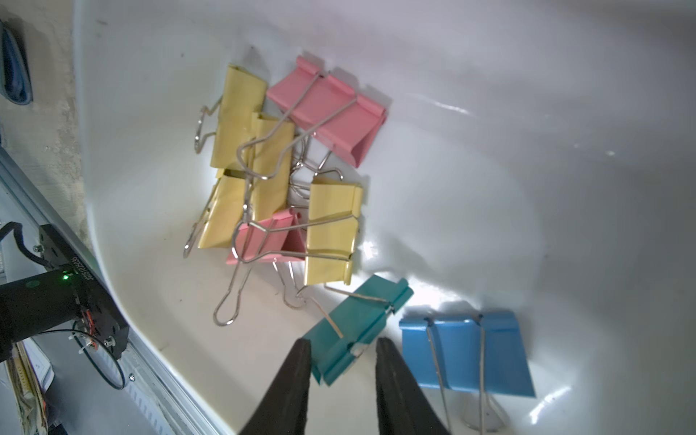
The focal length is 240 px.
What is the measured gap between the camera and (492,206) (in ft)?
0.333

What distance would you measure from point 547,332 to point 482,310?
2.4cm

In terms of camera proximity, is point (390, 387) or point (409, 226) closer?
point (390, 387)

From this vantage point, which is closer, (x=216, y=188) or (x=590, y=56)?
(x=590, y=56)

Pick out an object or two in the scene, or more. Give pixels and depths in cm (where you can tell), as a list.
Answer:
- teal clip (361, 315)
- blue clip (464, 350): 10.8 cm

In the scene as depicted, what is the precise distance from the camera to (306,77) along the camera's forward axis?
113mm

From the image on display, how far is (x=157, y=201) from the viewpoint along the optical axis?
0.143m

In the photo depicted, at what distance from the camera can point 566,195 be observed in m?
0.090

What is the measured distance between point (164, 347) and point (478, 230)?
162 mm

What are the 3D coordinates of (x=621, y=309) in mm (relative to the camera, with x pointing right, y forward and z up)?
(104, 91, -32)

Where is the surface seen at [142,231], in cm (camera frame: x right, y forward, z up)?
(-11.5, 14.0, -0.9)

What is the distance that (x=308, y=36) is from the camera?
4.68 inches

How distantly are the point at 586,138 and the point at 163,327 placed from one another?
0.204m

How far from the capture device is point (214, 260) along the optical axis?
16.5 cm

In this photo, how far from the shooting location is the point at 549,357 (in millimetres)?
105

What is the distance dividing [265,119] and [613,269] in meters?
0.155

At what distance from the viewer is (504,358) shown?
100mm

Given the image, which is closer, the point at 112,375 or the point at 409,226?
the point at 409,226
